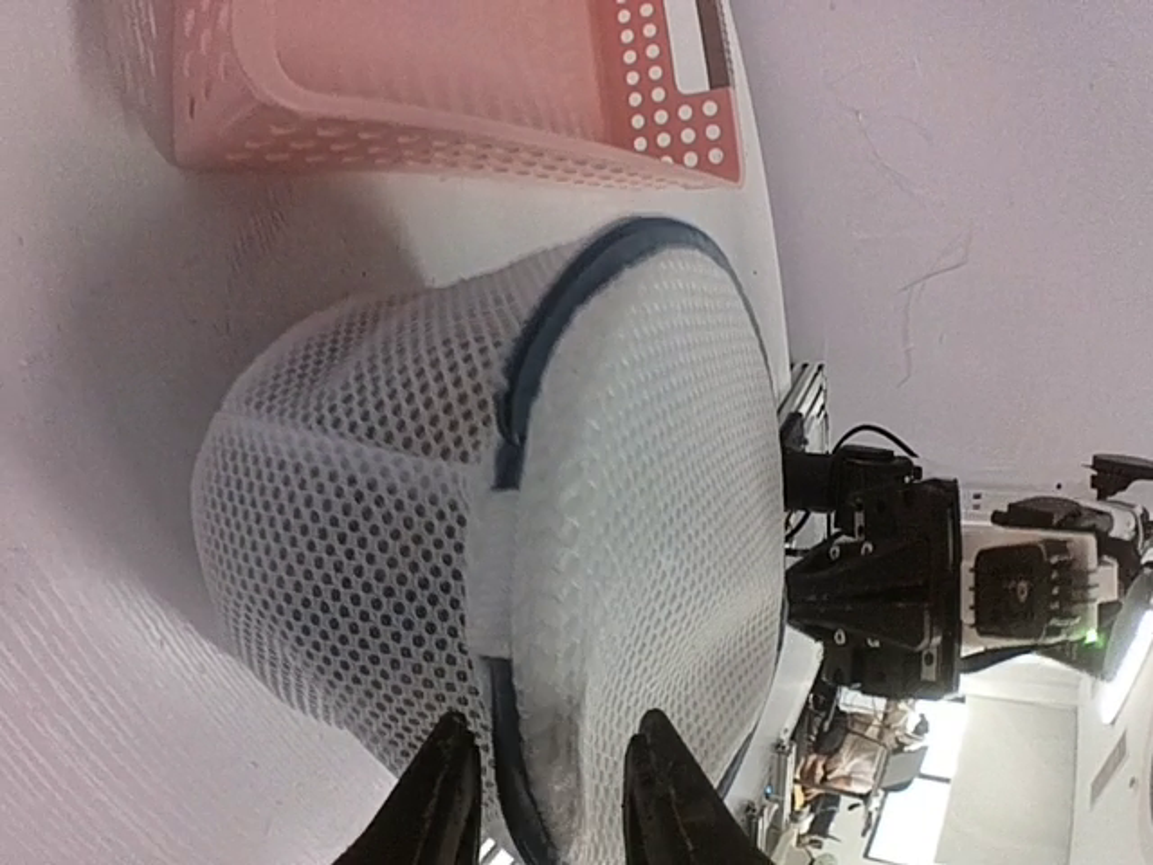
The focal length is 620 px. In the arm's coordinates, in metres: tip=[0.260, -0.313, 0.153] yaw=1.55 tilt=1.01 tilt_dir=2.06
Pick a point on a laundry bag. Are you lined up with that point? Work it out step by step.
Laundry bag: at (487, 496)
Spot straight below the gripper: (555, 740)
Offset right in the picture ~ -0.008 m
Offset up in the picture ~ 0.042 m
Picture right, in the arm's axes = (cos(yaw), sin(yaw)) = (cos(1.55), sin(1.55)) = (0.021, 1.000)
Picture up, in the arm's axes = (-sin(yaw), cos(yaw)) = (-1.000, 0.021)
Move = offset right * picture right + offset up * picture up = -0.008 * (0.021, 1.000) + 0.042 * (-1.000, 0.021) = (-0.042, -0.007) m
Target = tip + move = (0.260, -0.313) + (-0.042, -0.007) = (0.218, -0.320) m
Distance to move = sqrt((-0.042)**2 + (-0.007)**2) = 0.043 m
Lined up (within 0.02 m)? 0.043 >= 0.02, so no
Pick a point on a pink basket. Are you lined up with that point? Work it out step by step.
Pink basket: at (530, 89)
Spot straight below the gripper: (555, 740)
Offset right in the picture ~ 0.158 m, after correcting for the viewing angle (in raw pixels, the point is left of the landing spot)
Offset up in the picture ~ 0.225 m
Picture right, in the arm's axes = (cos(yaw), sin(yaw)) = (cos(1.55), sin(1.55)) = (0.021, 1.000)
Picture up, in the arm's axes = (-sin(yaw), cos(yaw)) = (-1.000, 0.021)
Move = offset right * picture right + offset up * picture up = 0.158 * (0.021, 1.000) + 0.225 * (-1.000, 0.021) = (-0.222, 0.163) m
Target = tip + move = (0.260, -0.313) + (-0.222, 0.163) = (0.038, -0.150) m
Distance to move = sqrt((-0.222)**2 + 0.163**2) = 0.275 m
Lined up (within 0.02 m)? 0.275 >= 0.02, so no
